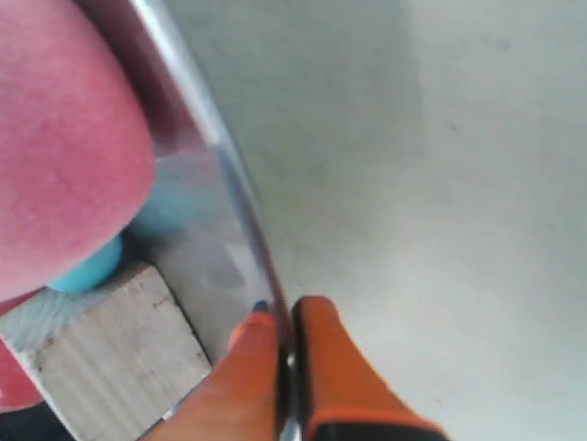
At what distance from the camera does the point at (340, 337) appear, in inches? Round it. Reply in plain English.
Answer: The point at (340, 337) lies at roughly 4 in from the camera.
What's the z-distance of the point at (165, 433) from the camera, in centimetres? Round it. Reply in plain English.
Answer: In this image, the depth of the point at (165, 433) is roughly 7 cm.
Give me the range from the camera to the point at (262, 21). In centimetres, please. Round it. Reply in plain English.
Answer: In camera coordinates, the point at (262, 21) has a depth of 16 cm.
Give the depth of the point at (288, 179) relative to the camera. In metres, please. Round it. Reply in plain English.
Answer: Relative to the camera, the point at (288, 179) sits at a depth of 0.19 m.
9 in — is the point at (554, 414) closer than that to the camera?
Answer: Yep.
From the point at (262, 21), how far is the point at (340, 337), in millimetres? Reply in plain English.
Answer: The direct distance between the point at (262, 21) and the point at (340, 337) works out to 106 mm.
